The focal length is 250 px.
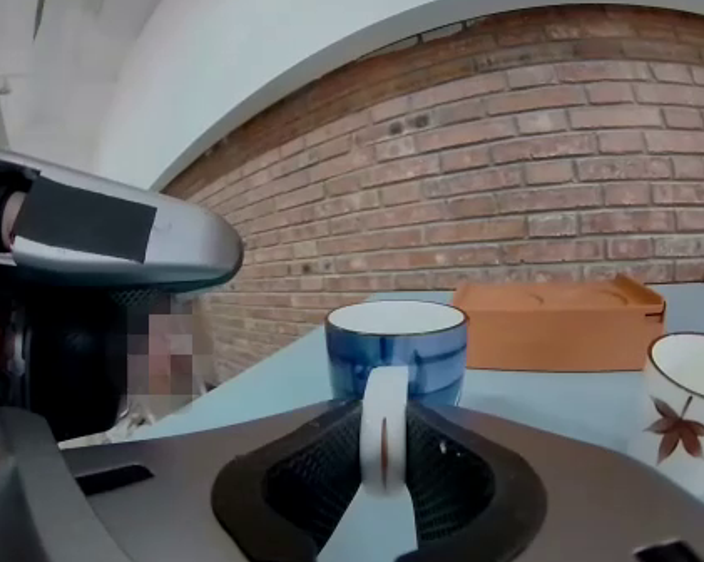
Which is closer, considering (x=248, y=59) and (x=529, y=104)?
(x=529, y=104)

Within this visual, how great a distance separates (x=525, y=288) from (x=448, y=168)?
374 mm

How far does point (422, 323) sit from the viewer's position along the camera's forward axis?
0.14 metres

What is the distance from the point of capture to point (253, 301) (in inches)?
42.41

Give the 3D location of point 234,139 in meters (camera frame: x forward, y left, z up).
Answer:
(0.939, 0.498, 0.583)

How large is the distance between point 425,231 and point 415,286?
0.15 meters

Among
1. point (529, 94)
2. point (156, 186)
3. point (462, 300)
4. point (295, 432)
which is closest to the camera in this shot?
point (295, 432)

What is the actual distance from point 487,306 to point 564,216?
382 millimetres

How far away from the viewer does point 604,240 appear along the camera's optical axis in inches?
15.14

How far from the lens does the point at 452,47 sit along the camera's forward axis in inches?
17.95

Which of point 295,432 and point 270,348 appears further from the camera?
point 270,348

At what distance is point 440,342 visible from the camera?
111 millimetres

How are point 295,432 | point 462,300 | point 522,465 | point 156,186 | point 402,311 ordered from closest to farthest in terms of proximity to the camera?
1. point 522,465
2. point 295,432
3. point 402,311
4. point 462,300
5. point 156,186

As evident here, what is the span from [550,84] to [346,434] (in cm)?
71.1

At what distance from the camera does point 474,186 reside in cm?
52.1

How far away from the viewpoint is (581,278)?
0.43 metres

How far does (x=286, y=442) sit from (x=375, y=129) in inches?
28.30

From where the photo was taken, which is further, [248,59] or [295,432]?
[248,59]

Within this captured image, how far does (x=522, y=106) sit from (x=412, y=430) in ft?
2.15

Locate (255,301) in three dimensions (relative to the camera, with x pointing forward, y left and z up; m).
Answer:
(1.070, 0.420, -0.090)

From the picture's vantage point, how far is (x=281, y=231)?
0.89 metres

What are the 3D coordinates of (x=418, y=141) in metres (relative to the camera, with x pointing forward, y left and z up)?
(0.565, -0.161, 0.349)

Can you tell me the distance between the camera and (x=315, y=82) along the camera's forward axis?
68.1cm
